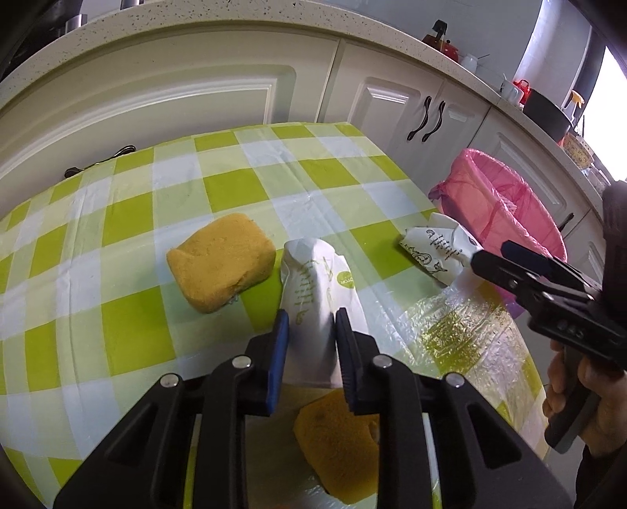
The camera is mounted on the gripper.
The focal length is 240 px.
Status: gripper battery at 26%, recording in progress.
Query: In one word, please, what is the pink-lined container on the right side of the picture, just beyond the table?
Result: Bin
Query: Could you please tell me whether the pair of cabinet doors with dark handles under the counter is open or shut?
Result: The pair of cabinet doors is shut.
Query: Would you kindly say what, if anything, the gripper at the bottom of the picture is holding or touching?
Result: A white wrapper with green print lies between its jaws, though it isn't clear whether they are actually gripping it.
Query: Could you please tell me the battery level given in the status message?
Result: The gripper battery is at 26%.
Query: distance camera the checked table at (129,312)
Result: around 0.135 m
